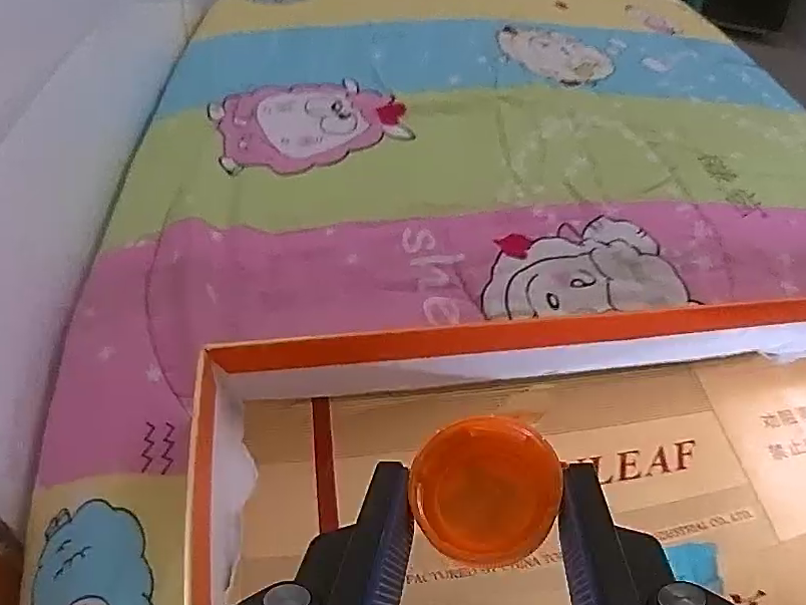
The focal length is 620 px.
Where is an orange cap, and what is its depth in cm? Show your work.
Location: (487, 482)
Opposite edges: (485, 415), (485, 566)
Span in the image = 566 - 415 = 151 px
Real span ≈ 3.1 cm
Depth = focal length * real span / span in the image = 620 * 3.1 / 151 = 12.7 cm
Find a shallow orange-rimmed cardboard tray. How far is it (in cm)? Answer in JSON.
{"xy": [727, 427], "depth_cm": 22.7}
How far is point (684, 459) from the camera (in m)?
0.216
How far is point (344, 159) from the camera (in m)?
0.321
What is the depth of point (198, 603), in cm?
13.9
